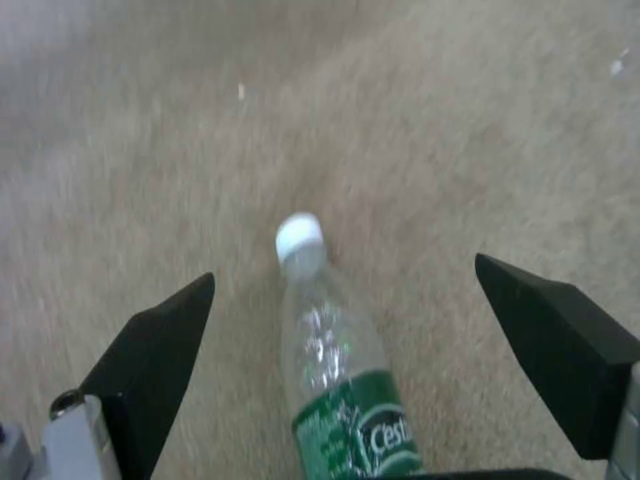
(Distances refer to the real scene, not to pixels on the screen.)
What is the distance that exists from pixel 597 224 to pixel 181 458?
32.4 centimetres

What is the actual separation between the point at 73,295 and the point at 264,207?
14.5 centimetres

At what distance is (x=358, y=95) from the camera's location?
0.304 m

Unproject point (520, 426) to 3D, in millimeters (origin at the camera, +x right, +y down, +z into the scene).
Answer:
(125, 89, 203)

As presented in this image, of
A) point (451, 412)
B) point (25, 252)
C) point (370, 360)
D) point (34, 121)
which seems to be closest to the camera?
point (370, 360)

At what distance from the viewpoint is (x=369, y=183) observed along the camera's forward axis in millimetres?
269

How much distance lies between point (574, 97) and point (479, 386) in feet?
0.774

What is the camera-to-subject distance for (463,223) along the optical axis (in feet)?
0.837

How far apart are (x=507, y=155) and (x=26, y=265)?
387mm

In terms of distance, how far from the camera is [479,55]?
323mm

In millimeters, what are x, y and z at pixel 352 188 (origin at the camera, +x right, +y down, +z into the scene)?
(26, -29, 266)

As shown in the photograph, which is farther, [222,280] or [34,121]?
[34,121]

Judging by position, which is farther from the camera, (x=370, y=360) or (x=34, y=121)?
(x=34, y=121)

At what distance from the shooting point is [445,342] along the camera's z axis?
0.726 ft

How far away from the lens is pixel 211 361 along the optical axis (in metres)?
0.217

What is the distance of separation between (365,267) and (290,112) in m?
0.130

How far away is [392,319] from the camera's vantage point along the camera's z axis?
0.227 m

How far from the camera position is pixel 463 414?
0.205 m

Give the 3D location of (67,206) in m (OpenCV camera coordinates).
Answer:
(-0.204, -0.018, 0.261)

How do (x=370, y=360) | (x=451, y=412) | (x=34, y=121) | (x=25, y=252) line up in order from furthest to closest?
1. (x=34, y=121)
2. (x=25, y=252)
3. (x=451, y=412)
4. (x=370, y=360)

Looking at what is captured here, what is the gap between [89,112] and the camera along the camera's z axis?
0.975ft

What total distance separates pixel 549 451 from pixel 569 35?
1.021 feet

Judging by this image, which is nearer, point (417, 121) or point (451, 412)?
point (451, 412)
